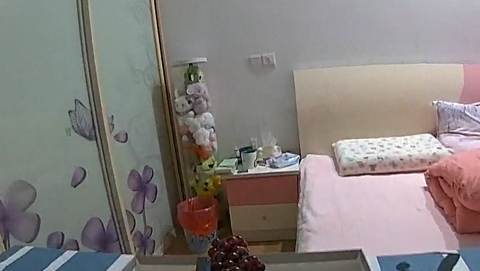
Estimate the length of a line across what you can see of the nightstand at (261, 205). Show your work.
Physical span ≈ 45.8 cm
Edge pixels: (259, 167), (264, 240)
Span in the image = sqrt((264 - 259)^2 + (240 - 167)^2) = 73 px
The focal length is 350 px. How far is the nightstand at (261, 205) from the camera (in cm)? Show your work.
Depth = focal length * physical span / span in the image = 350 * 45.8 / 73 = 219.6 cm
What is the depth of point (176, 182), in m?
2.50
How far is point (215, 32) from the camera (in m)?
2.23
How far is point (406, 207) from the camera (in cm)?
130.7
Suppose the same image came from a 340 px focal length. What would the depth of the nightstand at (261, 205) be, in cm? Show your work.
Depth = focal length * physical span / span in the image = 340 * 45.8 / 73 = 213.3 cm
